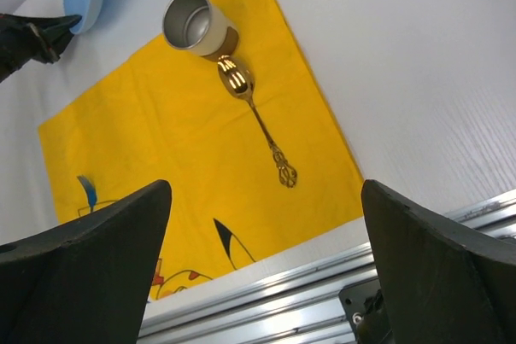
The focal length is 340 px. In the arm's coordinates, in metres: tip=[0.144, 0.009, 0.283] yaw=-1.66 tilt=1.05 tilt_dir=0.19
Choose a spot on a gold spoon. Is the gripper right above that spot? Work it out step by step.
Gold spoon: pixel (237, 79)
Where the gripper would land: (366, 183)
Offset right in the picture: about -0.162 m
Offset up in the picture: about 0.138 m
Picture right, in the arm's axes = (cos(yaw), sin(yaw)) = (cos(-1.66), sin(-1.66)) = (-0.089, -0.996)
Picture up, in the arm's axes = (-sin(yaw), cos(yaw)) = (0.996, -0.089)
Move = offset right * picture right + offset up * picture up = -0.162 * (-0.089, -0.996) + 0.138 * (0.996, -0.089) = (0.152, 0.149) m
Target = tip + move = (0.144, 0.009) + (0.152, 0.149) = (0.296, 0.158) m
Length of the move = sqrt(0.152^2 + 0.149^2) = 0.213 m
Lined up (within 0.02 m)? 0.213 >= 0.02, so no
